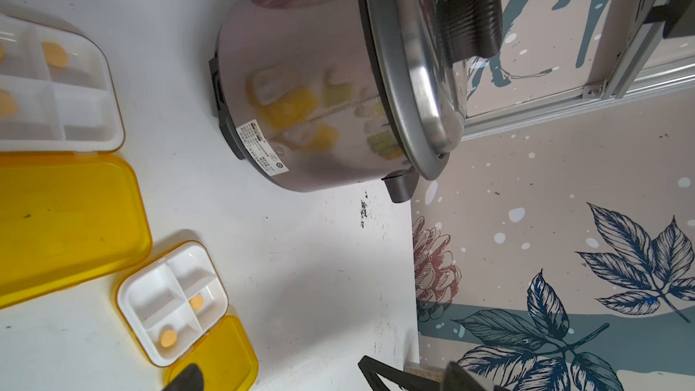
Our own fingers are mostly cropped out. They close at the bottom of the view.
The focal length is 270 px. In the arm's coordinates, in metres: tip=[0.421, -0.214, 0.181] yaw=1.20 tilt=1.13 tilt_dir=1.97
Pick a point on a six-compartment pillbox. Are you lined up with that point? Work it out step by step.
Six-compartment pillbox: pixel (16, 77)
Spot straight below the gripper: (119, 331)
Error right in the image ≈ -0.070 m
Error up in the image ≈ 0.126 m
Image right, in the arm's axes = (cos(yaw), sin(yaw)) = (cos(1.20), sin(1.20)) = (0.362, 0.932)
Image up, in the arm's axes = (-sin(yaw), cos(yaw)) = (-0.932, 0.362)
Move = error right × image right + error up × image up = -0.070 × (0.362, 0.932) + 0.126 × (-0.932, 0.362) = (-0.143, -0.020) m
Target = tip + move = (0.421, -0.214) + (-0.143, -0.020) = (0.278, -0.234) m
Length of the move = √((-0.143)² + (-0.020)²) = 0.144 m
Lined up (within 0.02 m)? 0.144 ≥ 0.02, so no
